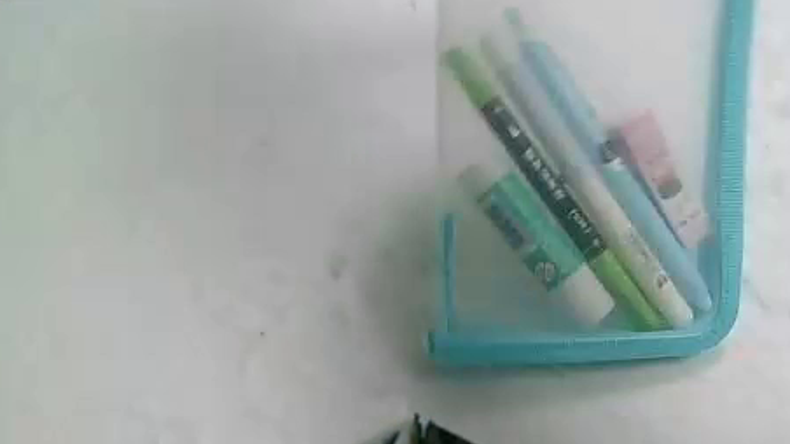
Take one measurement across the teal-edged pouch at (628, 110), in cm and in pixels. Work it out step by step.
Real size ≈ 14.3 cm
Edges: (438, 106), (744, 114)
Size in pixels = √((744 − 438)² + (114 − 106)²) = 306 px
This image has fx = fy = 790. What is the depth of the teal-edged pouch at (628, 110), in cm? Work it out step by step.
Distance from the camera = focal length × real size / size in pixels = 790 × 14.3 / 306 = 36.9 cm
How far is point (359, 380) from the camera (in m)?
0.35
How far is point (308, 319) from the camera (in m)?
0.37
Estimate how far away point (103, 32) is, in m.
0.45
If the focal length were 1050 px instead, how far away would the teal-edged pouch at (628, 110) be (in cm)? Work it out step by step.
Distance from the camera = focal length × real size / size in pixels = 1050 × 14.3 / 306 = 49.1 cm
